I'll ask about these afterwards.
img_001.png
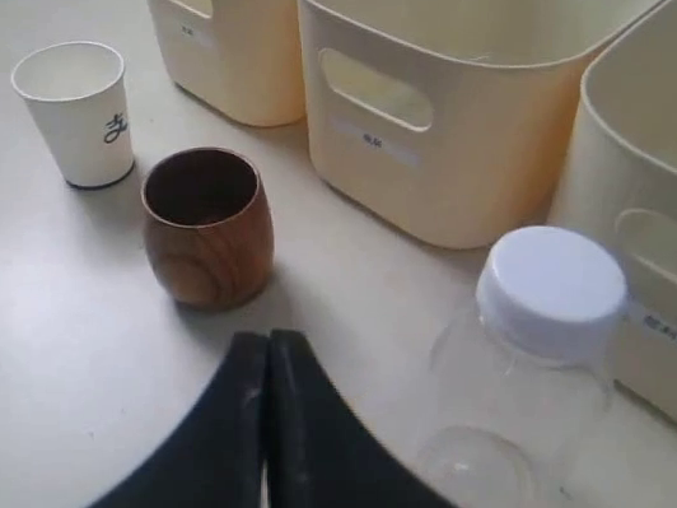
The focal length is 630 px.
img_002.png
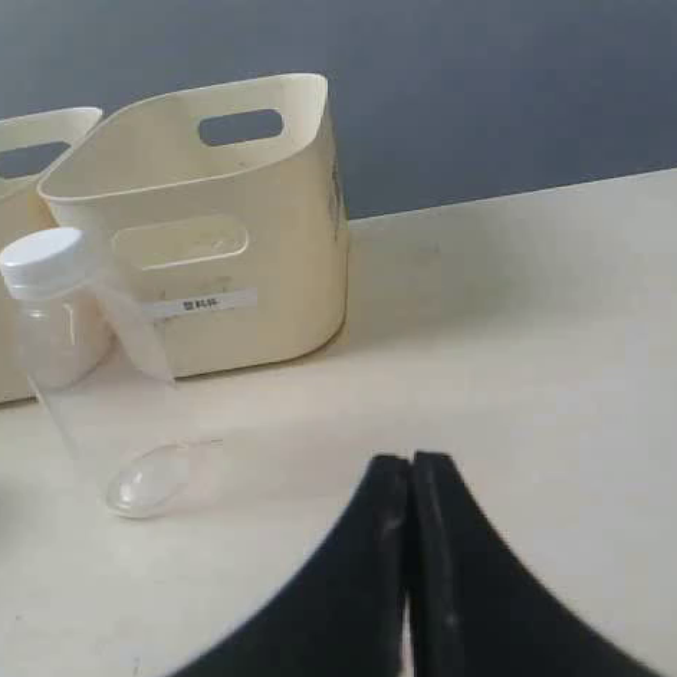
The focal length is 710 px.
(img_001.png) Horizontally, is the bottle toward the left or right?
right
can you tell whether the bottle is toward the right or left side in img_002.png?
left
